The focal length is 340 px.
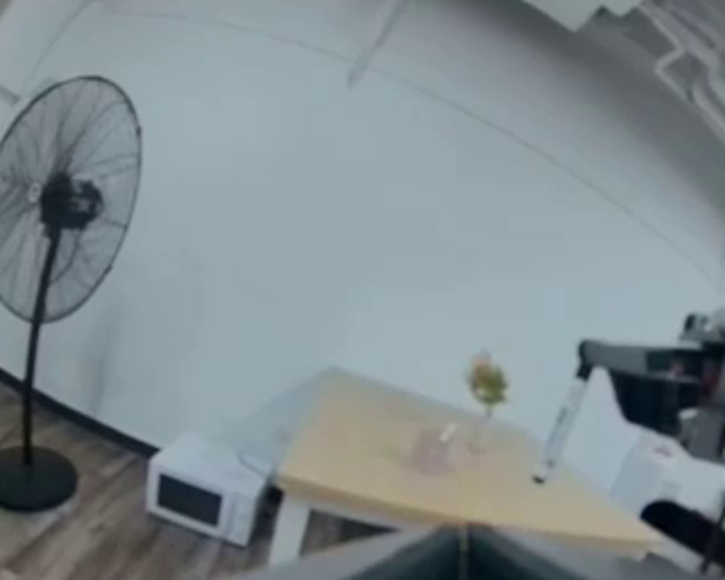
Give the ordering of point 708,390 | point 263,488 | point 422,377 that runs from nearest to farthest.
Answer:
1. point 708,390
2. point 263,488
3. point 422,377

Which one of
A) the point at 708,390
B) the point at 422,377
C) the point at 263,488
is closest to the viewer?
the point at 708,390

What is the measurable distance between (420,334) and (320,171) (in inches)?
34.59

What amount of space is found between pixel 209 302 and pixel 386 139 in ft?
3.581

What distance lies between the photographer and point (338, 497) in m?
0.534

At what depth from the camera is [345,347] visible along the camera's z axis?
156.2 centimetres

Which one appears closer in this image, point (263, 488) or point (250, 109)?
point (263, 488)

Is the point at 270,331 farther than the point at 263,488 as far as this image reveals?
Yes

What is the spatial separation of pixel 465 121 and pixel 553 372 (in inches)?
54.44

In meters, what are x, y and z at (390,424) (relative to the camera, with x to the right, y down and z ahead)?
(0.072, 0.395, 0.958)

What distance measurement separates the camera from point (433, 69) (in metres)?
1.645

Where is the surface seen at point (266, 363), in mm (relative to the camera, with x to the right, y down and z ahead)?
(-444, 322, 1563)

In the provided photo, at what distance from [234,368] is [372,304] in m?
0.695

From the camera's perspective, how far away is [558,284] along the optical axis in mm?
1577

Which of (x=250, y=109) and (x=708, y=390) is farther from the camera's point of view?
(x=250, y=109)

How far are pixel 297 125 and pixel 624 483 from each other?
2.711 metres

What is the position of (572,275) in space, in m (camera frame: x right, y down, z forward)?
(1.081, -0.114, 1.582)

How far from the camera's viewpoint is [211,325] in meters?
1.576

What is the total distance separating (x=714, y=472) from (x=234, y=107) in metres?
4.053

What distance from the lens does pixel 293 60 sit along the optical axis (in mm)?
1645

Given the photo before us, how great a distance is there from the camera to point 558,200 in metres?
1.602

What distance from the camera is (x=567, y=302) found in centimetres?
157.4

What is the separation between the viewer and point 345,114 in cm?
162.8
